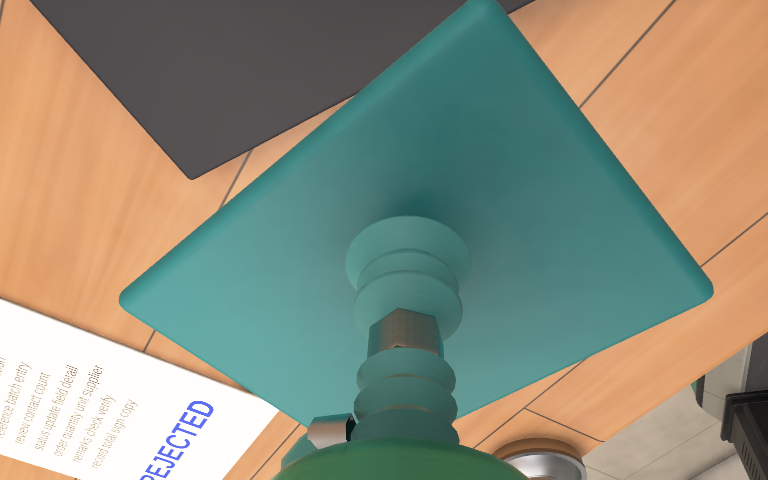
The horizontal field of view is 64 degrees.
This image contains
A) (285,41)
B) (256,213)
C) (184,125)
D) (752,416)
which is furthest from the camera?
(752,416)

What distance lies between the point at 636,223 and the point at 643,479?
194.9 cm

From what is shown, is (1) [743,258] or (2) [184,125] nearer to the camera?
(2) [184,125]

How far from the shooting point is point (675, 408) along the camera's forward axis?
1586mm

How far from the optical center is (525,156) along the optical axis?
106 millimetres

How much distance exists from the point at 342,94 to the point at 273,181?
15.3 cm

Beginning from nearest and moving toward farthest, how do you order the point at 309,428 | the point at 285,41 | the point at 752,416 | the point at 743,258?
the point at 309,428
the point at 285,41
the point at 743,258
the point at 752,416

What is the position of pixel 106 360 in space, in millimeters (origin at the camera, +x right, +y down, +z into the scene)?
(-182, 79, 407)

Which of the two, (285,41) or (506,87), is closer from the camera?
(506,87)

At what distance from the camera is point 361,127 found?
0.104 metres

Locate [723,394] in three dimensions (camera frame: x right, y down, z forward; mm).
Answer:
(657, 299, 1200)

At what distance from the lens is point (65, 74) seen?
0.936 feet

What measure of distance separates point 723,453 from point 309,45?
6.110 feet

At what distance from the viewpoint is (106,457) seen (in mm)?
479

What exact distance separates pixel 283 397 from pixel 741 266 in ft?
0.951

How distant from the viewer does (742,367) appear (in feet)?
3.652

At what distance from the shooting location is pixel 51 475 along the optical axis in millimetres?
505

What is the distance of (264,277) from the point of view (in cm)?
12.6

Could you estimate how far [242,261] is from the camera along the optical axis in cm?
12.4

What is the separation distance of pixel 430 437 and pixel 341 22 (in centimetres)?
18.9

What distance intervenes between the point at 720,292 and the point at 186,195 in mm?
300

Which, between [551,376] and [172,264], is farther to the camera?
[551,376]

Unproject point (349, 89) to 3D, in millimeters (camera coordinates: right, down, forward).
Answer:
(-14, -62, 255)
